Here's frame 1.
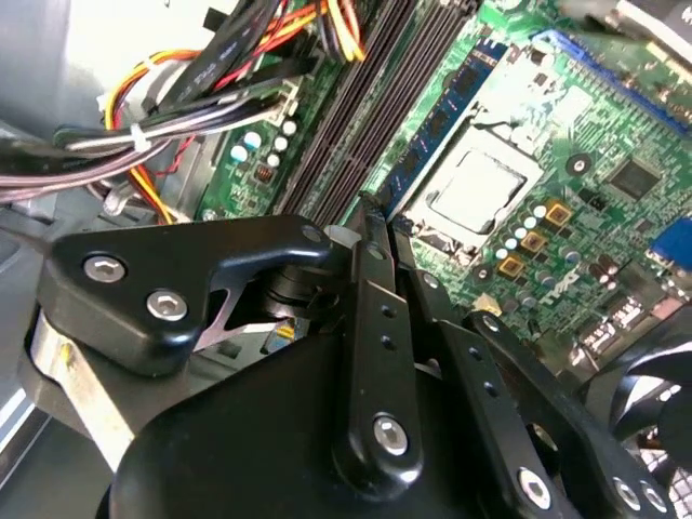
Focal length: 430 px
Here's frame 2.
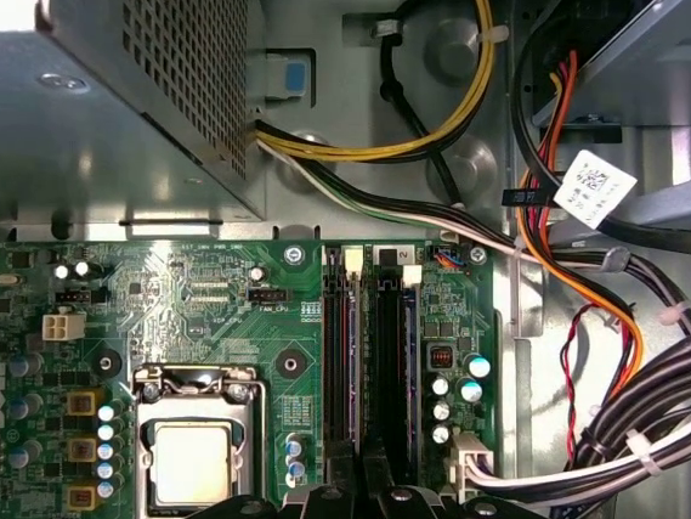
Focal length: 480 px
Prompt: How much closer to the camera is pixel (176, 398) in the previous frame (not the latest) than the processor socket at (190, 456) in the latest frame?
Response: 11.2 cm

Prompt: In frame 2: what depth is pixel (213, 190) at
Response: 13.8 cm

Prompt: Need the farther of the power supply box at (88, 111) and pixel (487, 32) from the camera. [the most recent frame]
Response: pixel (487, 32)

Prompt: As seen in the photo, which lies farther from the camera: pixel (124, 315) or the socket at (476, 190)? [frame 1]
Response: the socket at (476, 190)

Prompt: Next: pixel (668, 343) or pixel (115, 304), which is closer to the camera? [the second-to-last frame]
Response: pixel (115, 304)

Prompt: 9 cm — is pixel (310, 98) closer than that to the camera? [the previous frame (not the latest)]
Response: no

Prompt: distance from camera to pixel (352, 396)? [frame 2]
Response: 17.6 cm

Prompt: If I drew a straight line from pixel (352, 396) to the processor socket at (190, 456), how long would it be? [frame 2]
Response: 6.7 cm

